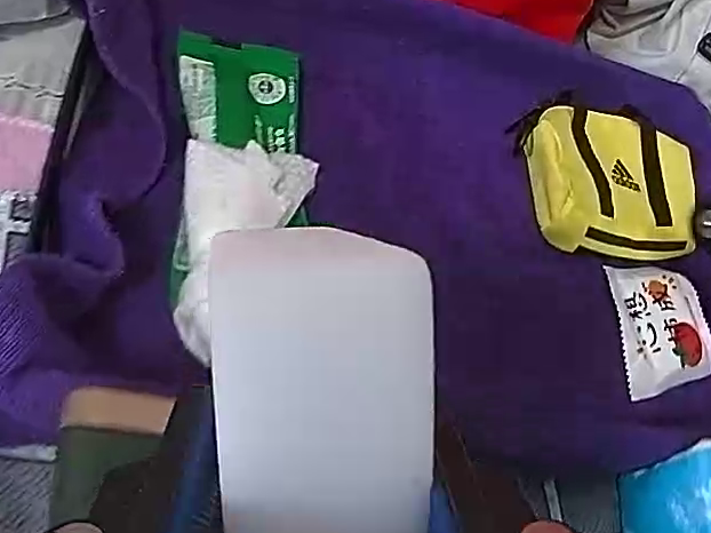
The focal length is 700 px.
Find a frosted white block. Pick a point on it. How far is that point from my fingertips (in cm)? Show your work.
Where the fingertips would meet: pixel (307, 411), depth: about 13.1 cm
Frosted white block: pixel (322, 319), depth: about 9.5 cm
Ahead = object depth - fingertip depth = 9.5 - 13.1 = -3.6 cm
Right of the fingertips: about 0.2 cm
Down from the fingertips: about -2.2 cm
Straight-line distance = sqrt(ahead^2 + right^2 + down^2) = sqrt((-3.6)^2 + 0.2^2 + (-2.2)^2) = 4.2 cm
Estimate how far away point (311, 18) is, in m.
0.314
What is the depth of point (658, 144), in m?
0.336
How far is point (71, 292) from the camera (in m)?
0.208
